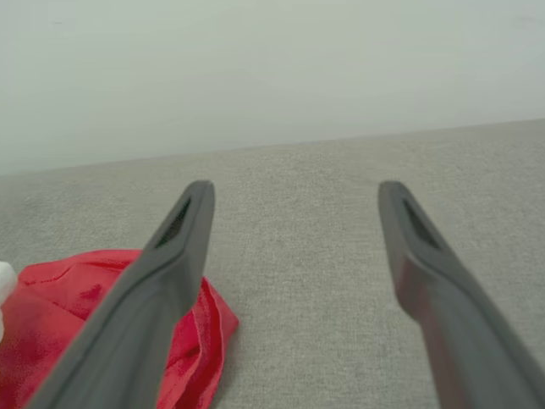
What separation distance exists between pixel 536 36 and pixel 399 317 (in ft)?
1.58

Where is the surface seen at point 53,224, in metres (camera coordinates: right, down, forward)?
(-0.223, 0.020, 0.434)

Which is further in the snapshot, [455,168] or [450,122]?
[450,122]

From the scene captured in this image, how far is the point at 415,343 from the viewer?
0.26 metres

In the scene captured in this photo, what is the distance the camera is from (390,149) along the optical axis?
1.442ft

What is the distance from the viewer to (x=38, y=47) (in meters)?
0.63

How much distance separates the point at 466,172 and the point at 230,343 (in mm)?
261

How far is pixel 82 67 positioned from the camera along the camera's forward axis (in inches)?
25.07

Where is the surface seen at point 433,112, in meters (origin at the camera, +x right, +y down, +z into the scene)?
(0.245, -0.140, 0.609)

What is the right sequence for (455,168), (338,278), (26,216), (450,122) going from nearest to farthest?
(338,278) → (455,168) → (26,216) → (450,122)

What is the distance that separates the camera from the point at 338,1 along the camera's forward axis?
1.743 feet

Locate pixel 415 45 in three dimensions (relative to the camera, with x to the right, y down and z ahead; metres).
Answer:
(0.199, -0.222, 0.553)

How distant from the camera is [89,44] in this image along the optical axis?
613 millimetres

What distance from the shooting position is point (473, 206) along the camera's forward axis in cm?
34.0

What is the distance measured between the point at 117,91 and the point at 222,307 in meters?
0.50

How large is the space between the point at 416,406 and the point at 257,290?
12.9 cm

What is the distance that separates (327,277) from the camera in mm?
307

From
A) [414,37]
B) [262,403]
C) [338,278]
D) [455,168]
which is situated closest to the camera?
[262,403]

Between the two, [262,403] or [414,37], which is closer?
[262,403]

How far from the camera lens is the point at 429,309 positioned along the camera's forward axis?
7.8 centimetres

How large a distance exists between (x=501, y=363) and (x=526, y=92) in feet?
2.09

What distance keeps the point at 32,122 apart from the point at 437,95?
0.67m
